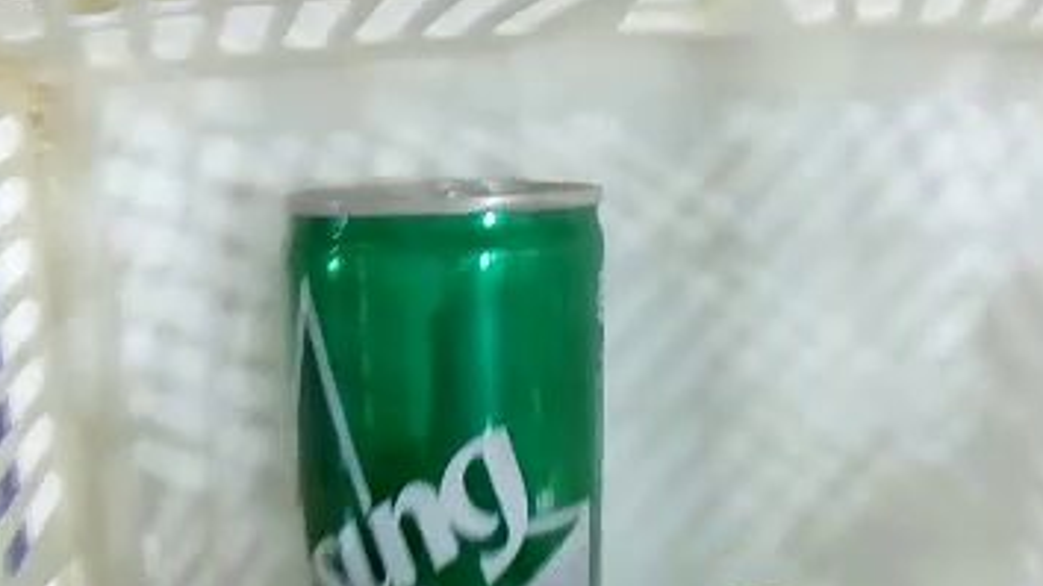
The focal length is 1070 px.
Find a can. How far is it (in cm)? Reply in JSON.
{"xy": [443, 295], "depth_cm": 15.1}
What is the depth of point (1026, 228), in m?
0.188
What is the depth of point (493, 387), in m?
0.153
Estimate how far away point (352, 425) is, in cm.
15.9
